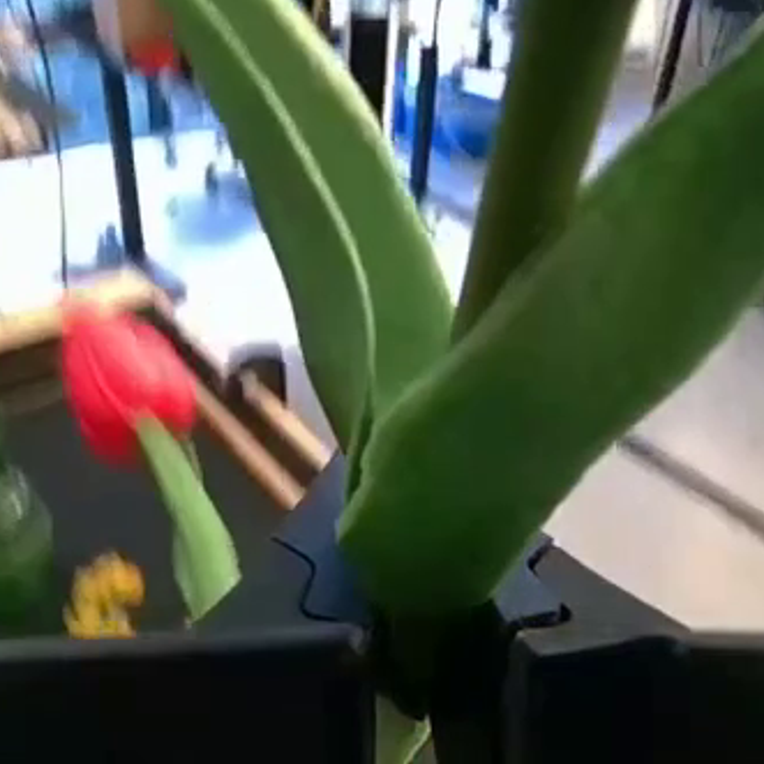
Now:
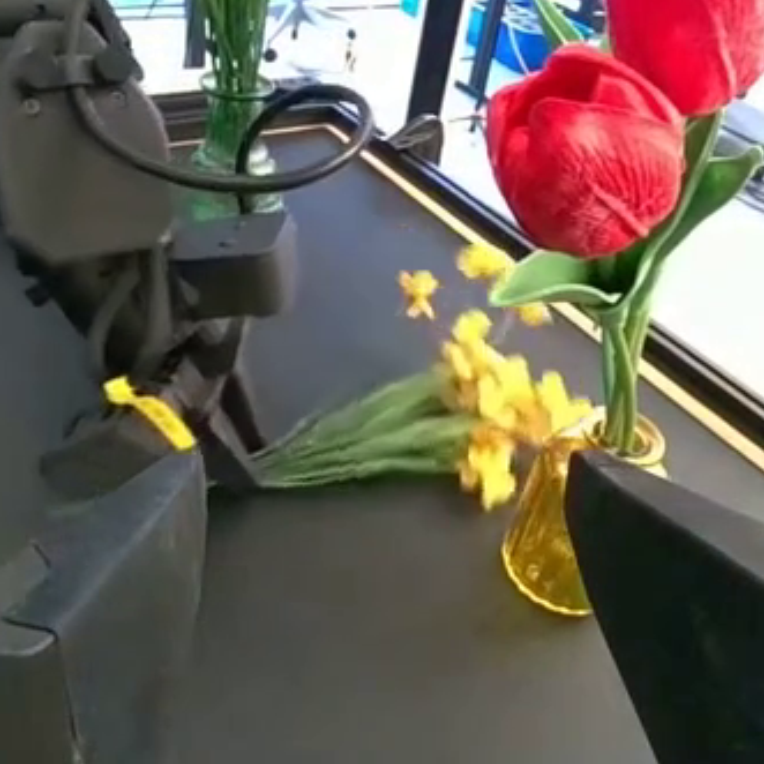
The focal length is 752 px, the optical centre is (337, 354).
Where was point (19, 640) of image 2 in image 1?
on the gripper
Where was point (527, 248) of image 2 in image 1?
hidden
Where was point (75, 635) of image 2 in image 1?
on the gripper
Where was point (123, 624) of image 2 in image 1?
on the gripper
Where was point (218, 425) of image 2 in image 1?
out of view
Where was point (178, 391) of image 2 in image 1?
out of view
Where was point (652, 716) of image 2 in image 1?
on the gripper
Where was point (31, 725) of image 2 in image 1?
on the gripper
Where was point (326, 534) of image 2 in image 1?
out of view
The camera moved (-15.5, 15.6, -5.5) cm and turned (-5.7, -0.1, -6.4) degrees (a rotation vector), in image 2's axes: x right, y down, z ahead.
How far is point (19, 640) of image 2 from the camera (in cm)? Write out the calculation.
Same point in image 1: it moves with the camera, so can't triangulate
Depth ≈ 5.8 cm
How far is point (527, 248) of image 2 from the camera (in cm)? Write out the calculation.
Same point in image 1: hidden, so can't triangulate
Depth ≈ 61.9 cm
